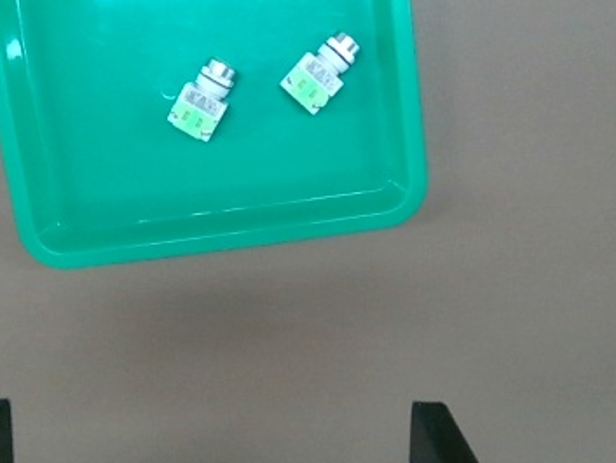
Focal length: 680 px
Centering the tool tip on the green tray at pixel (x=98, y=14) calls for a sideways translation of 117 mm left.
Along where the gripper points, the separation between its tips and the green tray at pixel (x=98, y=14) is 393 mm.
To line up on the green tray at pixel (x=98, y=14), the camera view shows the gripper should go up.
